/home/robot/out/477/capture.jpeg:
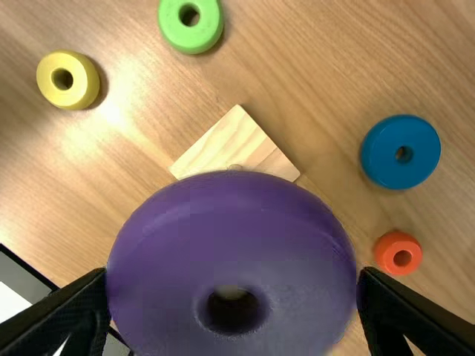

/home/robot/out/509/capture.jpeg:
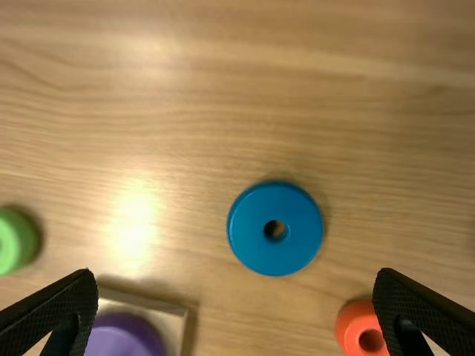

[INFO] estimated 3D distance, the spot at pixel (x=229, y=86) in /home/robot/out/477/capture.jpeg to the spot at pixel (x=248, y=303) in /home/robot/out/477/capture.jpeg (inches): 8
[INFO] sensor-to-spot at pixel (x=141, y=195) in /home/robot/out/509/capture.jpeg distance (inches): 9
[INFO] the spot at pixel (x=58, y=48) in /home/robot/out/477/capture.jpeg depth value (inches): 10
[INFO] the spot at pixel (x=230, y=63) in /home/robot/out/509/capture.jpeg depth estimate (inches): 8
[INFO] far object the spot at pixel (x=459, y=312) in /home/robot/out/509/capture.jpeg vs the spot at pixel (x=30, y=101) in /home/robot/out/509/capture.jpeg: spot at pixel (x=30, y=101) in /home/robot/out/509/capture.jpeg
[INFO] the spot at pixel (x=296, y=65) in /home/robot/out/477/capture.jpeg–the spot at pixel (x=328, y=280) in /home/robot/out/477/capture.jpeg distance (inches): 8
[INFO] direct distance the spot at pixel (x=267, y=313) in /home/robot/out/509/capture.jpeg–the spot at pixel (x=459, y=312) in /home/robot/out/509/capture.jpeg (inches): 7
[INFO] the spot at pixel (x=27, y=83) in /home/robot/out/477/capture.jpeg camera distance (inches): 10
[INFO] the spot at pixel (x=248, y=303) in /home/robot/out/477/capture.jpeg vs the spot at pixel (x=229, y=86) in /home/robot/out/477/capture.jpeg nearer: spot at pixel (x=248, y=303) in /home/robot/out/477/capture.jpeg
